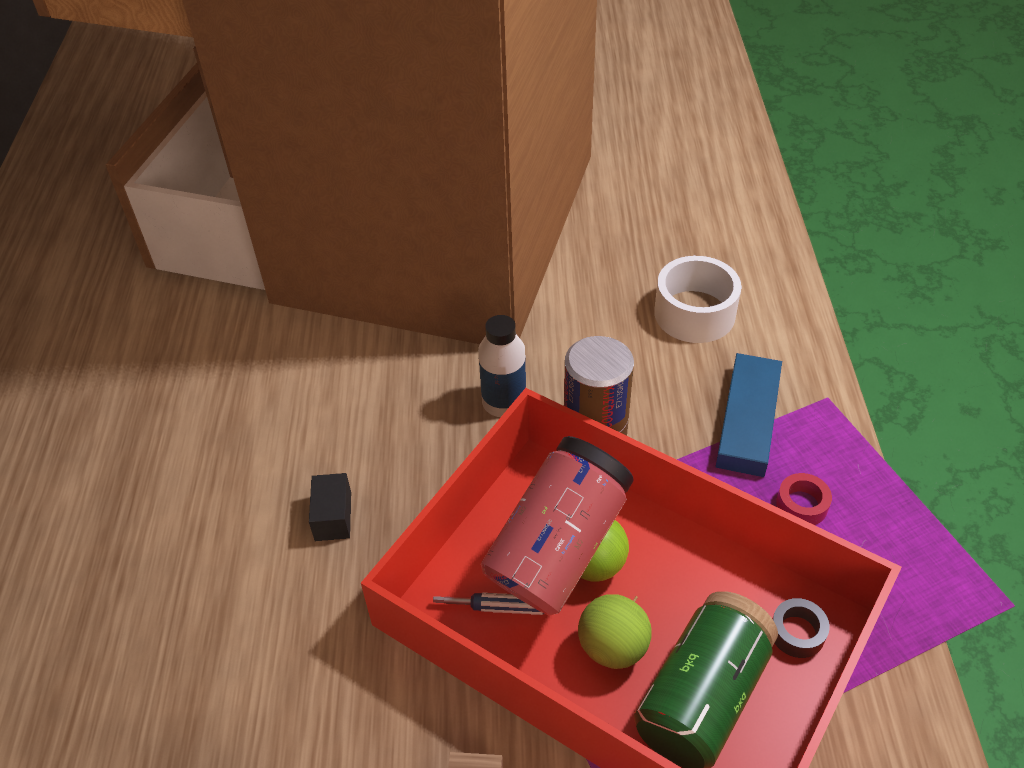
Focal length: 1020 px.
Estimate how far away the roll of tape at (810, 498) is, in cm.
94.3
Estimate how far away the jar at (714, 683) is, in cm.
78.2
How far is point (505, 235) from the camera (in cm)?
102.0
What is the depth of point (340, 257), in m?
1.112
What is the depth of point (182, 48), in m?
1.589
